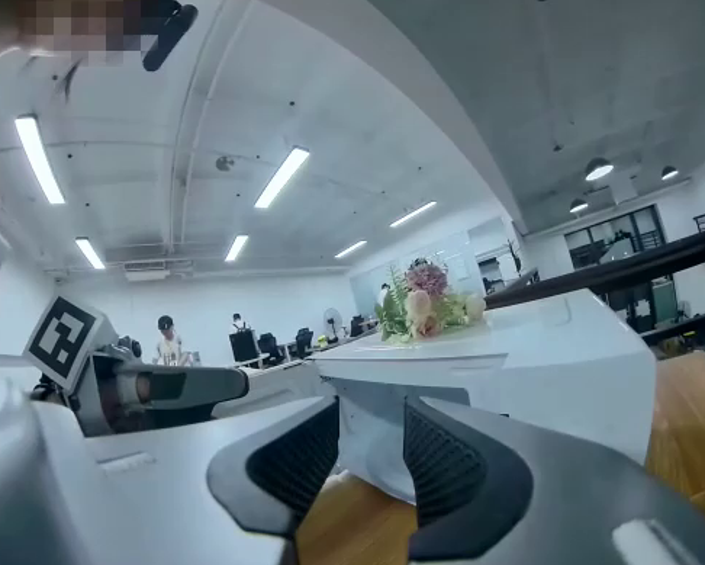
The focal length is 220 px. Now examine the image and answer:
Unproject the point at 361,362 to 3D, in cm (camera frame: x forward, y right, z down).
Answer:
(27.4, 1.1, 10.4)

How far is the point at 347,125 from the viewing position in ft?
8.82

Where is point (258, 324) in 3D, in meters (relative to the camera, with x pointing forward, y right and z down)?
(5.053, -2.259, 0.995)

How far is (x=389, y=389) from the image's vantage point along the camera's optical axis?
500mm

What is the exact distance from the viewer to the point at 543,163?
292.0 cm

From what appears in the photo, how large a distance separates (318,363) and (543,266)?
6042 millimetres

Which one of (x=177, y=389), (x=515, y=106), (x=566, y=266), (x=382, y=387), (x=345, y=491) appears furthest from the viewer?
(x=566, y=266)

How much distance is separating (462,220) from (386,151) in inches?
101.67

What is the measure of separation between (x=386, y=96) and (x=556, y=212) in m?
5.20

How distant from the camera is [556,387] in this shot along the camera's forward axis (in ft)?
0.30

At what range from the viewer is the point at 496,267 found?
444.8 cm

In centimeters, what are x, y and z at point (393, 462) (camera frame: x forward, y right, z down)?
(30.9, 6.6, 31.2)

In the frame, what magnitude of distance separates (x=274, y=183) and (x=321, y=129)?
1045 millimetres

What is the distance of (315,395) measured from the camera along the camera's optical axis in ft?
1.22

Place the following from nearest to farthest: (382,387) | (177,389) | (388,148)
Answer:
(177,389)
(382,387)
(388,148)

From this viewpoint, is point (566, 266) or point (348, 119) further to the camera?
point (566, 266)

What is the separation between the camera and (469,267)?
15.286 feet

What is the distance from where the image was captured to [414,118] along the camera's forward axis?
266.9cm

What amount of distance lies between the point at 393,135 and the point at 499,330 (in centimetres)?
360.5

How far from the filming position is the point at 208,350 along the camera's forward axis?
438.9cm

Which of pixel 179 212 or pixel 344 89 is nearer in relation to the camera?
pixel 344 89

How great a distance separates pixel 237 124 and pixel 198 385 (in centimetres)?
324.6

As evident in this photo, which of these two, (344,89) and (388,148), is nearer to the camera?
(344,89)
